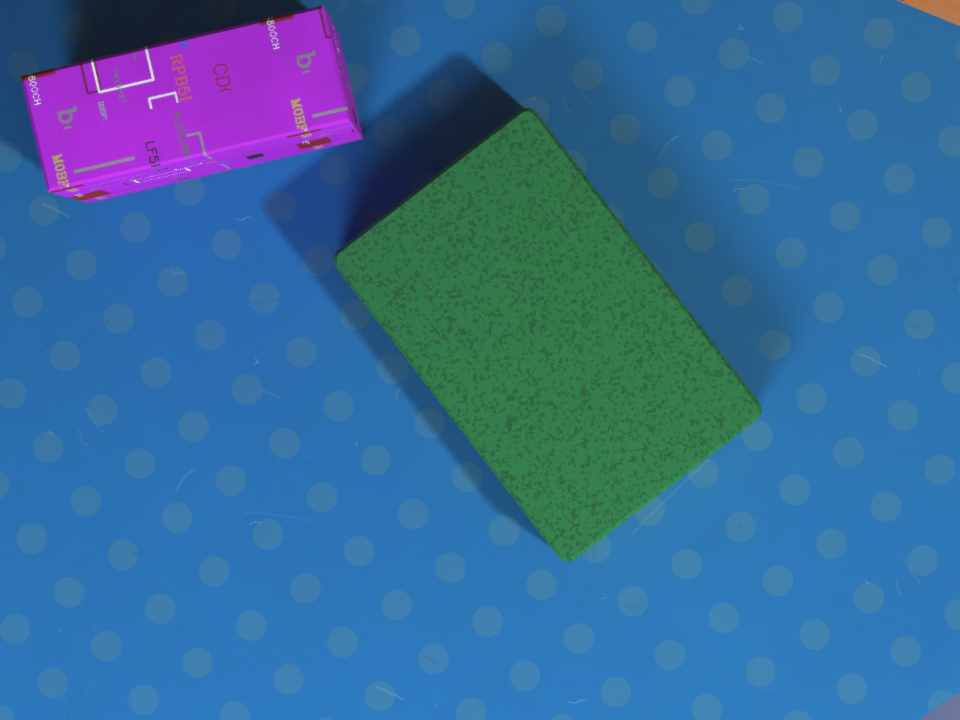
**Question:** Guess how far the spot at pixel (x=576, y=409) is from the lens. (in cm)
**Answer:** 89.8 cm.

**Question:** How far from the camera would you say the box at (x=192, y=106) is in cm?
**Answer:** 83.2 cm.

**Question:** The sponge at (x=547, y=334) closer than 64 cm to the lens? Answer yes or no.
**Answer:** No.

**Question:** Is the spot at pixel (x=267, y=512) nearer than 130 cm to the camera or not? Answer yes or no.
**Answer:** Yes.

